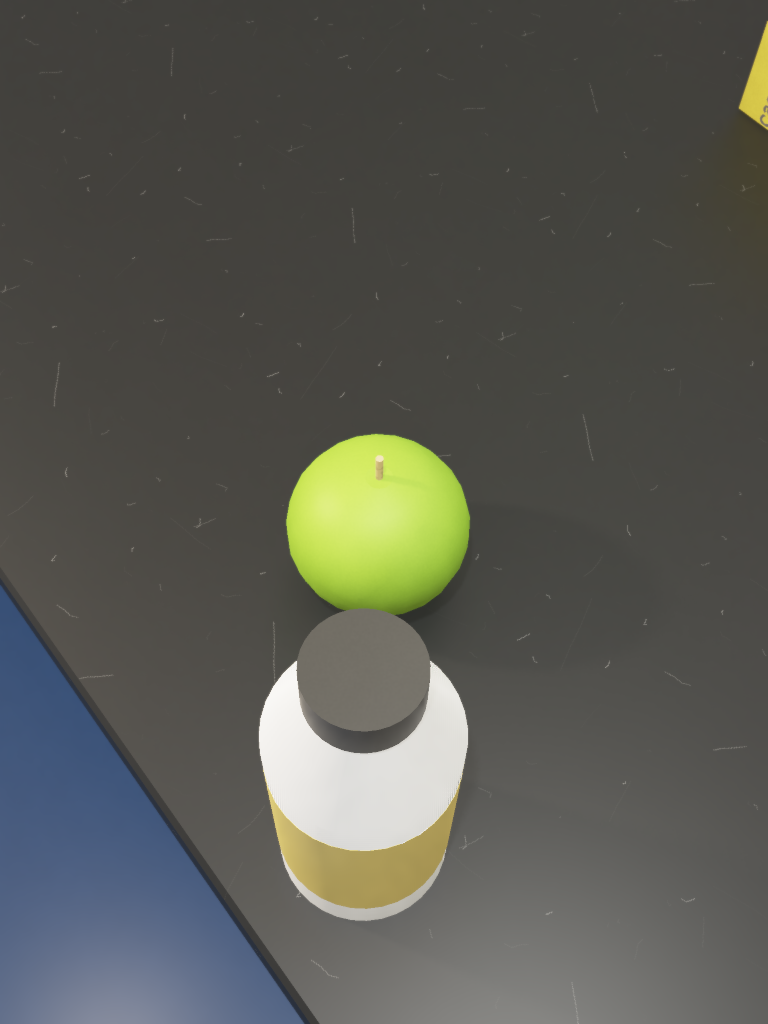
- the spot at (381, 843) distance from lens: 270 mm
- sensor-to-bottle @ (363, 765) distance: 253 mm
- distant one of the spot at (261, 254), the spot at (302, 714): The spot at (261, 254)
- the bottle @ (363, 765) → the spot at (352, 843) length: 28 mm
